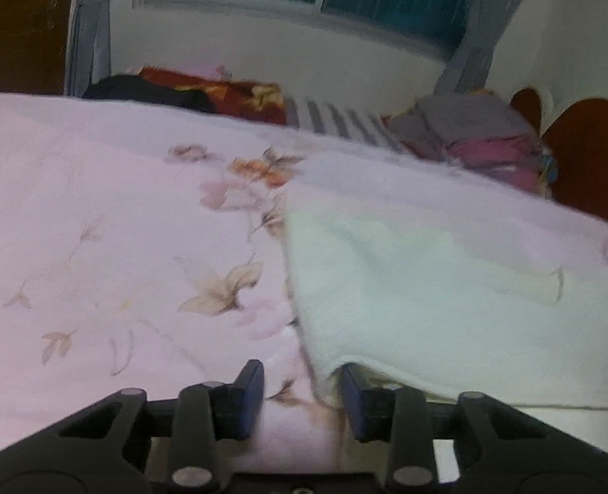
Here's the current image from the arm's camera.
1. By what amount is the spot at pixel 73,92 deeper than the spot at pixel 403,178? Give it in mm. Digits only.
963
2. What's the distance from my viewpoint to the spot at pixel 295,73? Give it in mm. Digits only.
1641
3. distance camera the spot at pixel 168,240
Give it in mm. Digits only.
219
